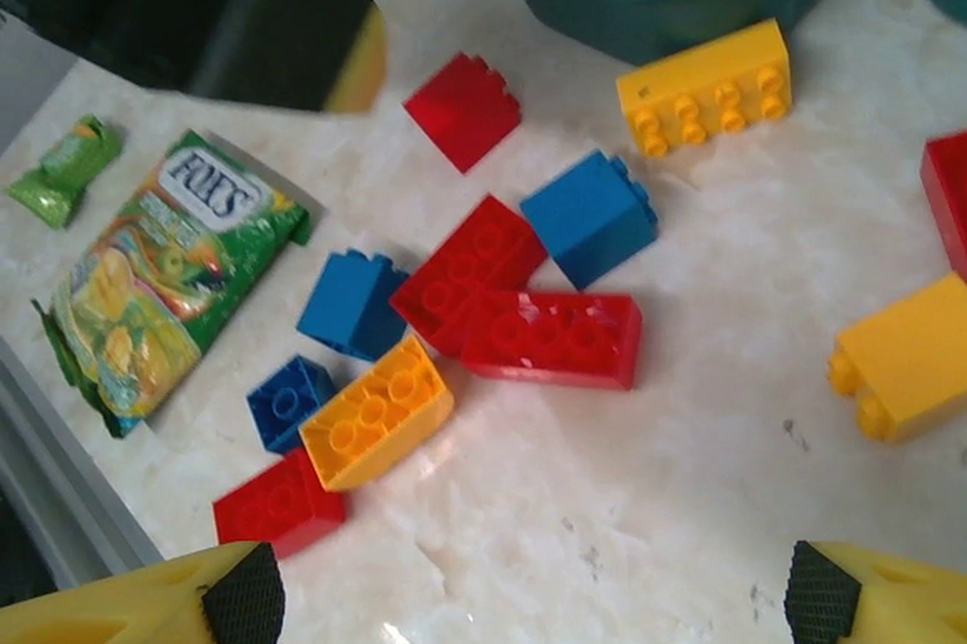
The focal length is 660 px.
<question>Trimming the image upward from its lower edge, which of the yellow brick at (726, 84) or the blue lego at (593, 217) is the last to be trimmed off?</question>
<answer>the yellow brick</answer>
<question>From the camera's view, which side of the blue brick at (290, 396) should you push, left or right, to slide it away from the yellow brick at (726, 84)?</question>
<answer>right</answer>
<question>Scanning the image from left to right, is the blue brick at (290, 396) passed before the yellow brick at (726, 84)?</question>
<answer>yes</answer>
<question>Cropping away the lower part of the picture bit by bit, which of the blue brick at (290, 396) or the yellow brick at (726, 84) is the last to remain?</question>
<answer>the yellow brick</answer>
